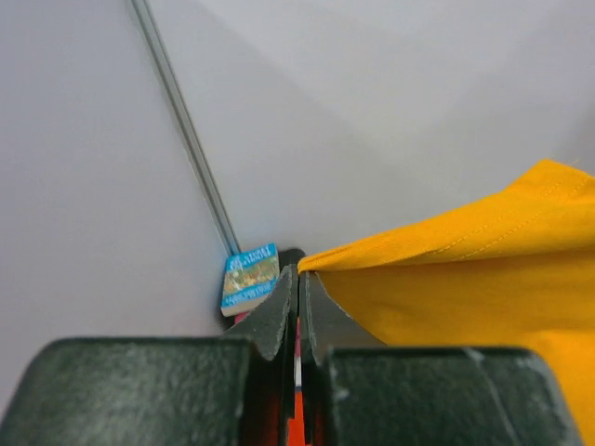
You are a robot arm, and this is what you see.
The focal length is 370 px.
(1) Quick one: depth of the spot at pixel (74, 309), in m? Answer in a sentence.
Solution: In this image, the depth of the spot at pixel (74, 309) is roughly 0.409 m.
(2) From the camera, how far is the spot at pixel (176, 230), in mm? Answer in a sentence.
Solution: The camera sees the spot at pixel (176, 230) at a depth of 684 mm.
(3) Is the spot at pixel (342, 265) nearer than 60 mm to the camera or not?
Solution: No.
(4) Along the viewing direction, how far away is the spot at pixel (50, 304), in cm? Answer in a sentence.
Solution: The distance between the lens and the spot at pixel (50, 304) is 37.8 cm.
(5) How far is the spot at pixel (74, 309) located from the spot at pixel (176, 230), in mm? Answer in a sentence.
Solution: The distance separating the spot at pixel (74, 309) and the spot at pixel (176, 230) is roughly 288 mm.
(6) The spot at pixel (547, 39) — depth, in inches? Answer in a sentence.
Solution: Seen from the camera, the spot at pixel (547, 39) lies at a depth of 27.5 in.
